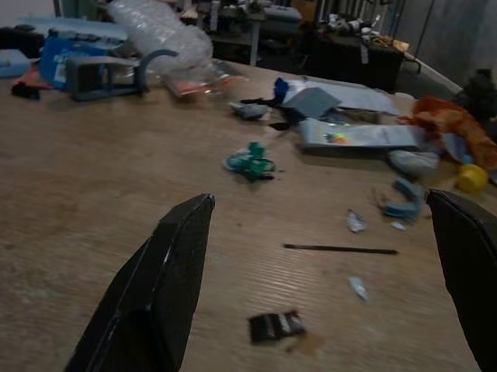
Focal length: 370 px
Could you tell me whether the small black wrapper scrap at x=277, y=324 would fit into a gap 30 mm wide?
Yes.
